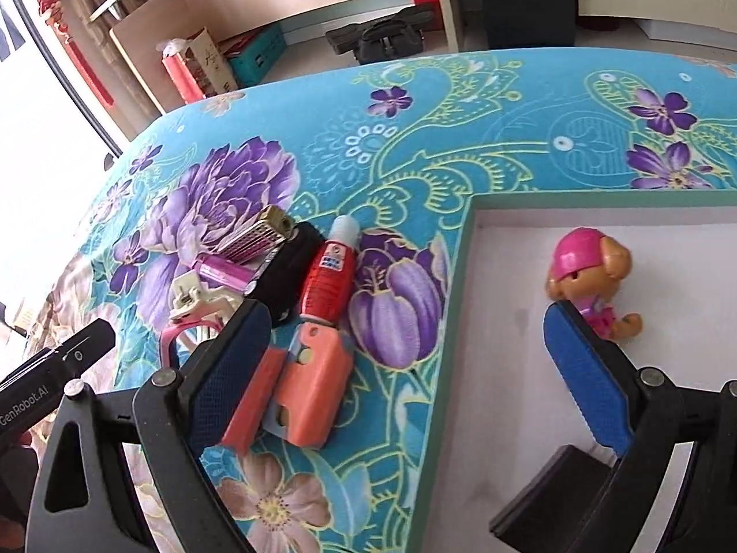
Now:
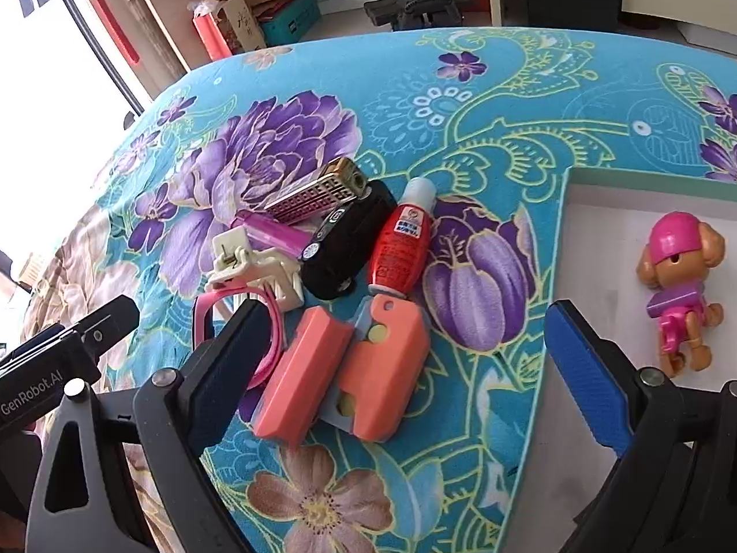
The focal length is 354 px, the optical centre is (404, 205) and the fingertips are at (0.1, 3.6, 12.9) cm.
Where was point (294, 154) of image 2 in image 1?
[243, 199]
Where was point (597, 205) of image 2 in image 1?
[510, 227]
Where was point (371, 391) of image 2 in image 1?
[299, 405]
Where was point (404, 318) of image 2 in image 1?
[326, 343]
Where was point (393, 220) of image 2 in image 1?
[319, 257]
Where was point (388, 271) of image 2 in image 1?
[314, 301]
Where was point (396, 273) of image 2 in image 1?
[321, 304]
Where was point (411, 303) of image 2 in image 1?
[334, 329]
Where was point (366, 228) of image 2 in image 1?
[298, 264]
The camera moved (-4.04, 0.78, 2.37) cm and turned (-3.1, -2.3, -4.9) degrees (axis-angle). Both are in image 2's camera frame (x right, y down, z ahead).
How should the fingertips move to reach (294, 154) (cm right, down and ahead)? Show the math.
Same point in image 1: (243, 199)
Lens distortion: too large to triangulate
Depth ≈ 27.3 cm
Right of the camera ≈ -8.9 cm
Down from the camera ≈ -4.1 cm
From the fingertips = (right, down, depth) - fingertips = (-8.9, -4.1, 27.3) - (0.1, 3.6, 12.9) = (-9.0, -7.7, 14.4) cm
Between the fingers? no
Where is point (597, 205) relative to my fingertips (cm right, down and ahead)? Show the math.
Same point in image 1: (510, 227)
Lens distortion: too large to triangulate
Depth ≈ 18.5 cm
Right of the camera ≈ 11.3 cm
Down from the camera ≈ 0.0 cm
From the fingertips = (right, down, depth) - fingertips = (11.3, 0.0, 18.5) - (0.1, 3.6, 12.9) = (11.2, -3.6, 5.6) cm
Between the fingers? no
